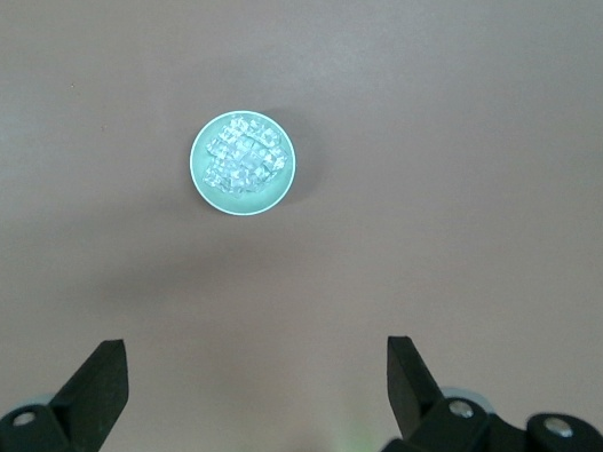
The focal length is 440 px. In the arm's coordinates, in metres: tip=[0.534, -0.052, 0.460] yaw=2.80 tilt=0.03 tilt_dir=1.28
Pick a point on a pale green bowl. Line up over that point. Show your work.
Pale green bowl: pixel (201, 189)
Where the gripper would land: (274, 182)
Error right in the image ≈ -0.094 m
Error up in the image ≈ -0.006 m
Image right, in the arm's axes = (cos(yaw), sin(yaw)) = (cos(2.80), sin(2.80)) = (-0.942, 0.335)
Image up, in the arm's axes = (-sin(yaw), cos(yaw)) = (-0.335, -0.942)
Move = error right × image right + error up × image up = -0.094 × (-0.942, 0.335) + (-0.006) × (-0.335, -0.942) = (0.091, -0.026) m
New position = tip + move = (0.534, -0.052) + (0.091, -0.026) = (0.625, -0.078) m
Length of the move = √(0.091² + (-0.026)²) = 0.095 m
Lined up before moving (within 0.02 m)? 0.095 ≥ 0.02, so no
